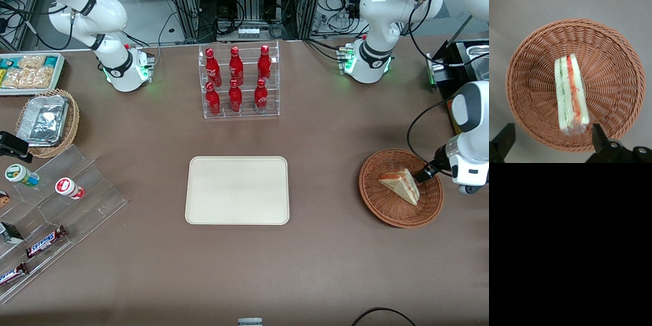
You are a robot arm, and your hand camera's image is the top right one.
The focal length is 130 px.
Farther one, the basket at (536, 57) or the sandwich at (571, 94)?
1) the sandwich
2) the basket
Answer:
2) the basket
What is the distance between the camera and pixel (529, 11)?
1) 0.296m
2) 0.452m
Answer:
1) 0.296m
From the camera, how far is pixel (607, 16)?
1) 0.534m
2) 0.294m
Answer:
2) 0.294m
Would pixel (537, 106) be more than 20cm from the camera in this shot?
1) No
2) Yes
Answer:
2) Yes
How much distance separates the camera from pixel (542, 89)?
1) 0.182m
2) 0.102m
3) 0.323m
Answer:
3) 0.323m
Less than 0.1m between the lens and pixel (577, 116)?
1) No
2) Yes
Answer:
1) No
